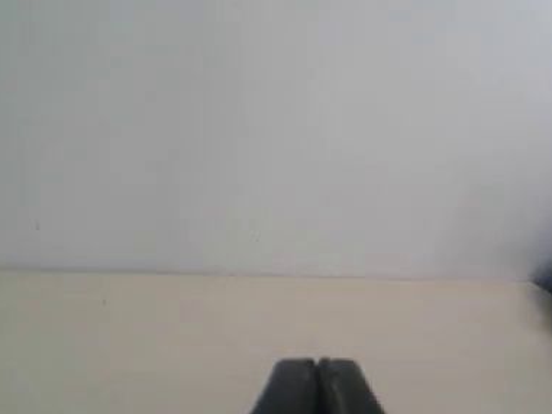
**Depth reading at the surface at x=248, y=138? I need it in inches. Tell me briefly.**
29.3 inches.

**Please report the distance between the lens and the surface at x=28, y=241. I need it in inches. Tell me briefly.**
Estimated at 27.2 inches.

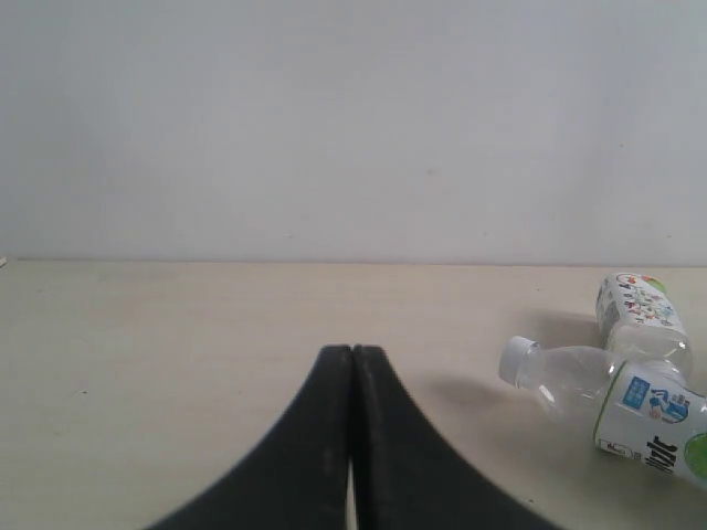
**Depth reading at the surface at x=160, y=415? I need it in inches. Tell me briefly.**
17.2 inches.

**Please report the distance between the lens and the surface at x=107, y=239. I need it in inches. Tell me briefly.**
Estimated at 26.8 inches.

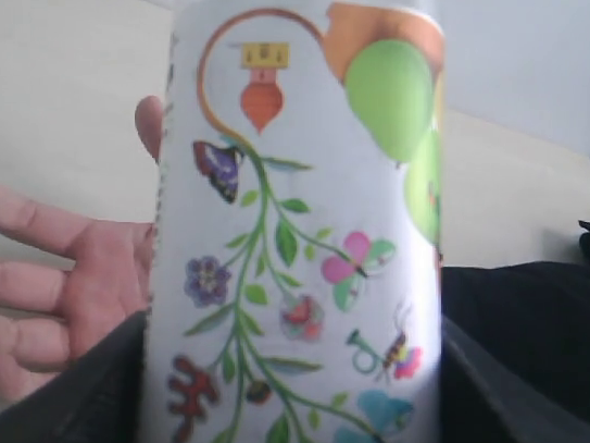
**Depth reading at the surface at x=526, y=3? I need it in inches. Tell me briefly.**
18.3 inches.

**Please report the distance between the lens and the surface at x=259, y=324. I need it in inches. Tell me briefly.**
Estimated at 3.3 inches.

